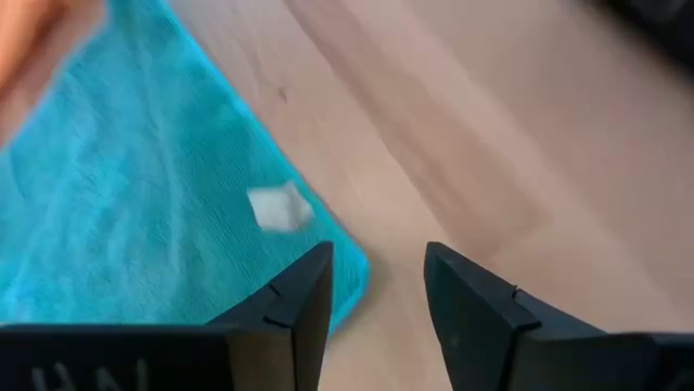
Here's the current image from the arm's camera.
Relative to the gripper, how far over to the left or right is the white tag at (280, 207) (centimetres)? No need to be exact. Left 5 centimetres.
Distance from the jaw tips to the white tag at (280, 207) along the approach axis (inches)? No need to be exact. 3 inches.
